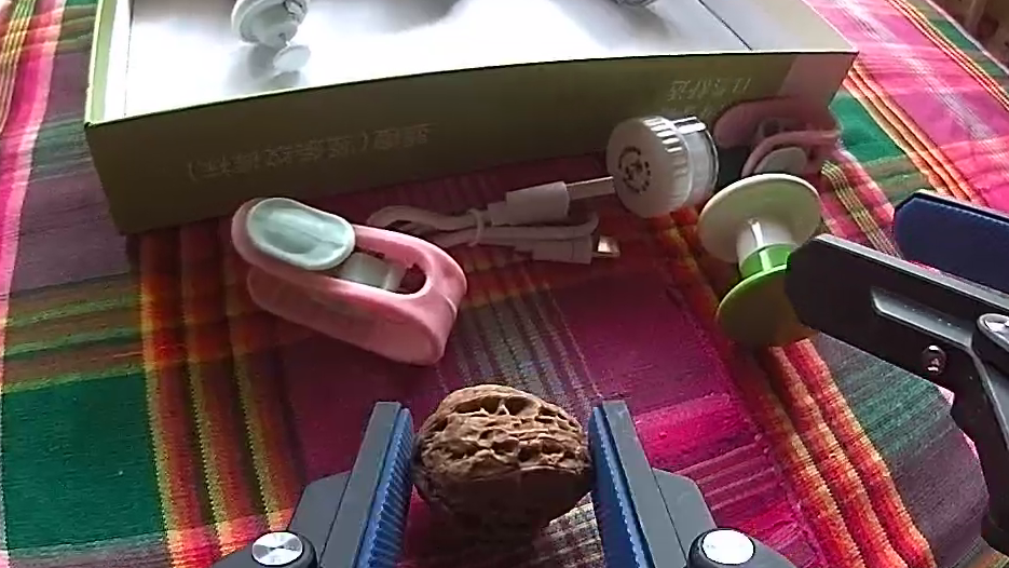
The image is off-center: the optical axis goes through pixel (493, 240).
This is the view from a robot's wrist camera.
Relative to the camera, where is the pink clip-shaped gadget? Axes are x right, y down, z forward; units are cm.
[-3.1, 0.5, 13.0]
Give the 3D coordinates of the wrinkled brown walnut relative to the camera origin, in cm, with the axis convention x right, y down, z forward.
[0.1, 3.5, 10.2]
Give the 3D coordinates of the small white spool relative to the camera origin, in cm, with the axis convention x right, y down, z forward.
[-6.8, -7.2, 18.5]
